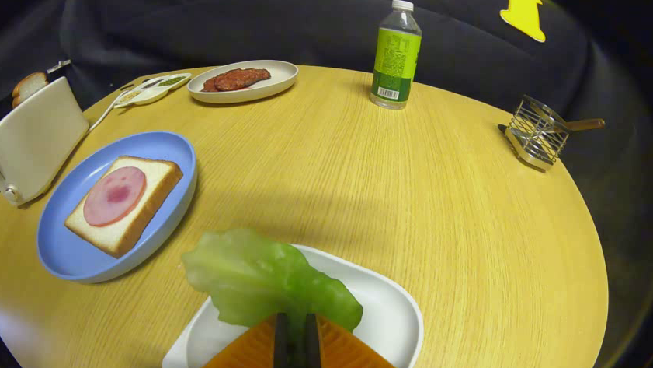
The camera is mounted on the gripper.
Prompt: How far back from the lens is the pale green lettuce leaf located at (262, 280)?
Response: 13.4 centimetres

Prompt: Determine whether the white tray located at (398, 315) is positioned at a distance of less than 9.1 centimetres from the camera.
Response: no

Prompt: Estimate the depth separation of the round wooden table located at (456, 202) relative to the surface at (363, 320).
Response: 9.2 centimetres

Prompt: Judging by depth only, is the green bottle located at (395, 56) nearer to the viewer than the surface at (224, 221)?
Response: no

